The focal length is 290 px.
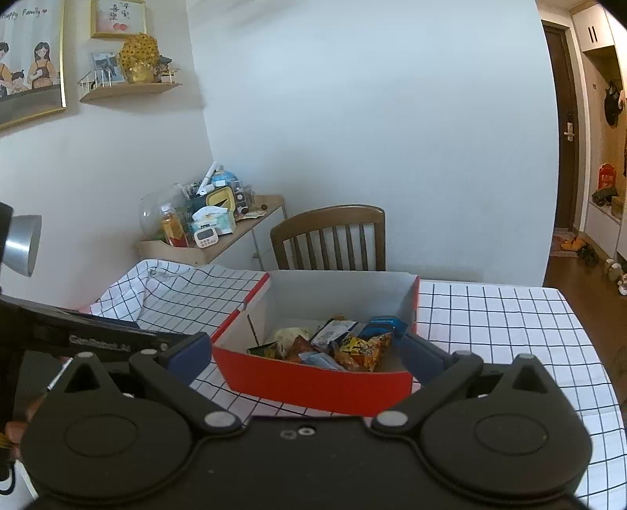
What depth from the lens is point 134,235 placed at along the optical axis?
948 millimetres

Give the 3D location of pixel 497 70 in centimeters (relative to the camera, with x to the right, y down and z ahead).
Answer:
(73.7, -76.2, 75.1)

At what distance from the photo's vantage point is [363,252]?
3.851ft

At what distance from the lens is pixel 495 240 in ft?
3.60

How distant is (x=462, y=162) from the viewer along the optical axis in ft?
3.29

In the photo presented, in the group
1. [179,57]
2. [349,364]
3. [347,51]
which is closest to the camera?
[349,364]

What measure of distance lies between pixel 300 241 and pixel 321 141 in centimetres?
44.6

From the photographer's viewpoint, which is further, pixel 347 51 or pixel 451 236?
pixel 451 236

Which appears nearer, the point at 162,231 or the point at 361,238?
the point at 162,231

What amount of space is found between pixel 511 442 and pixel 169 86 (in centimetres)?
131.9

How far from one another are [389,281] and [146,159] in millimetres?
1023

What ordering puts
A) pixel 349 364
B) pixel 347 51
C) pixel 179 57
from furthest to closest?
pixel 179 57
pixel 347 51
pixel 349 364

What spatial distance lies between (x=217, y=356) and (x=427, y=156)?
1.07m

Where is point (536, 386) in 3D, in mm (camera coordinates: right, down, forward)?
(68, 35, 62)

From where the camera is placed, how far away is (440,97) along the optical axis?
90.6 centimetres

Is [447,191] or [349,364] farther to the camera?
[447,191]

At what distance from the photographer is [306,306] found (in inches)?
21.95

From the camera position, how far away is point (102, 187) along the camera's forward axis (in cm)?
80.2

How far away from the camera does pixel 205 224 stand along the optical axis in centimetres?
101.7

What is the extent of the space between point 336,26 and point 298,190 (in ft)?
2.56

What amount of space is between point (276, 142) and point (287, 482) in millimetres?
1345

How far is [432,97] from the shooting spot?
3.020 ft

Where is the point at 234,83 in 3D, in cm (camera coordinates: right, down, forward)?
(-34.4, -86.3, 114.5)
